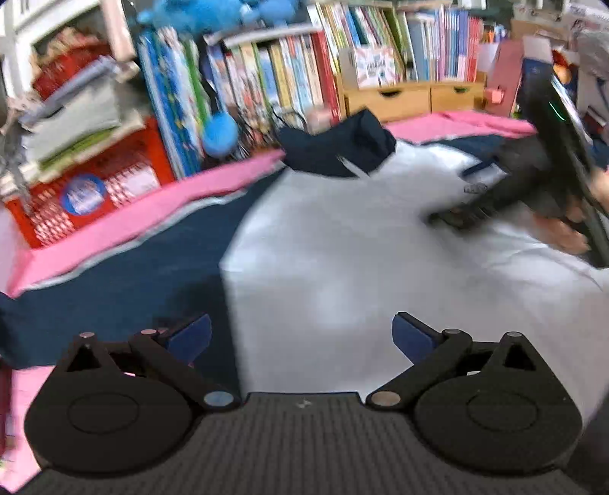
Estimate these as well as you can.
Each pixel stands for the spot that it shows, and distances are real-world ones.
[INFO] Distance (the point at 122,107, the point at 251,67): 251mm
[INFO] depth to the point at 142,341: 81mm
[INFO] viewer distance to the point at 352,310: 191mm
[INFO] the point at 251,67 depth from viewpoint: 452mm
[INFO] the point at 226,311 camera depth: 210mm
